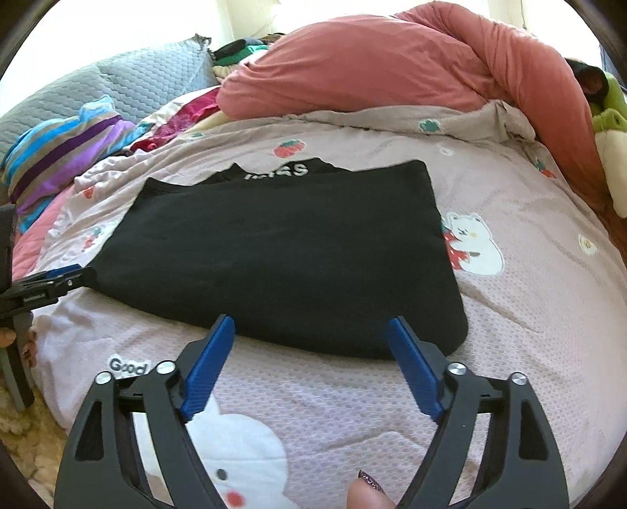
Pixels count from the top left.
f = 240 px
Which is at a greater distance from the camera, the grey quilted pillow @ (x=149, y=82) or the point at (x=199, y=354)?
the grey quilted pillow @ (x=149, y=82)
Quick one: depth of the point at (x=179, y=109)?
76.7 centimetres
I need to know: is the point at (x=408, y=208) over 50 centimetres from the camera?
no
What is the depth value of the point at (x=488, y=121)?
30.6 centimetres
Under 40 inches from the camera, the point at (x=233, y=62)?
no
